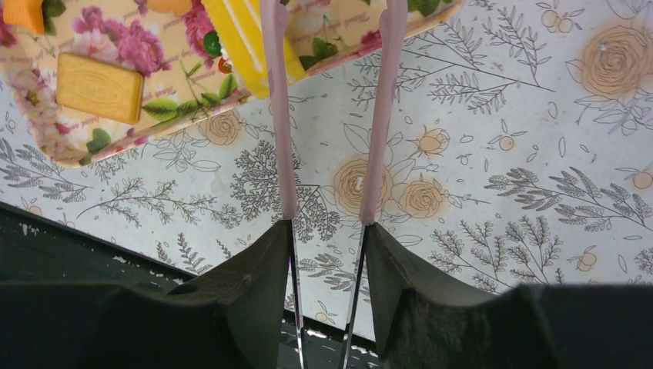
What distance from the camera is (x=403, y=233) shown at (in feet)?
0.76

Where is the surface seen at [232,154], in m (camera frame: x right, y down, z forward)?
(-0.068, -0.024, 0.233)

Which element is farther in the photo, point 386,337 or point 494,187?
point 494,187

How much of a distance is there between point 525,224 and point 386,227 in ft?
0.31

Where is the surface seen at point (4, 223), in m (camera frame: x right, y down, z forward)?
(-0.256, 0.028, 0.260)

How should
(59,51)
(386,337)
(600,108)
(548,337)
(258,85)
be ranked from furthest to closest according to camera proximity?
(59,51)
(600,108)
(258,85)
(386,337)
(548,337)

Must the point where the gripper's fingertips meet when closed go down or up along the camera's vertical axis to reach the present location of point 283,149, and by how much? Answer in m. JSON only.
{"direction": "up", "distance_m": 0.035}

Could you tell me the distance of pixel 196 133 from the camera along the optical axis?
0.23m

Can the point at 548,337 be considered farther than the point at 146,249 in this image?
No

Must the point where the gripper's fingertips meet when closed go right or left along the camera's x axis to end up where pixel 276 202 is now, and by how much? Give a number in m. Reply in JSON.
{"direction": "left", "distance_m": 0.037}

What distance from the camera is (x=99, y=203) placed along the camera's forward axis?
0.819ft

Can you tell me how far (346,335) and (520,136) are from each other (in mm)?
186

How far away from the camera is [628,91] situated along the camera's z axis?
0.20m

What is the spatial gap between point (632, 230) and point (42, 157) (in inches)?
16.50

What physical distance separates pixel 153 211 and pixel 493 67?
10.03 inches

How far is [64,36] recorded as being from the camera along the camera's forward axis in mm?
223

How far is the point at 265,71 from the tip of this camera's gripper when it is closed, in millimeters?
93

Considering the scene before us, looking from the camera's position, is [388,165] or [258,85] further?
[388,165]

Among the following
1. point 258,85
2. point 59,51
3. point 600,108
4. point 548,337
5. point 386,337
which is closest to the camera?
point 548,337

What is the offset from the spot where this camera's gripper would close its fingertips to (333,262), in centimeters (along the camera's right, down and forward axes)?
(0.3, 3.6, 9.2)

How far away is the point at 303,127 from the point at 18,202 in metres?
0.23

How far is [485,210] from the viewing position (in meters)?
0.22

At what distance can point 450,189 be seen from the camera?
22.4 cm

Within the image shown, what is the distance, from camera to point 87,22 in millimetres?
219

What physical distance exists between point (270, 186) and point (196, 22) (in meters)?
0.12

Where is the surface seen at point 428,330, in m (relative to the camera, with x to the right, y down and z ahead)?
(0.016, 0.023, 0.053)

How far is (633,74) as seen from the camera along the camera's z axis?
20.0 cm
